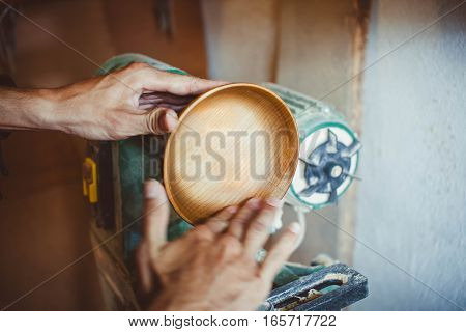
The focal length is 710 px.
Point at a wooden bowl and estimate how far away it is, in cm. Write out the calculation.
Position in the image: (230, 150)
Endpoints: (170, 199), (286, 105)
Apparent size = √((286 - 170)² + (199 - 105)²) = 149 px
Actual size ≈ 15.5 cm
Depth = focal length · actual size / apparent size = 710 · 15.5 / 149 = 73.9 cm
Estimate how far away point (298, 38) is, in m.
1.113
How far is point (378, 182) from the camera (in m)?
1.004
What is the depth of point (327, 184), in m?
0.794
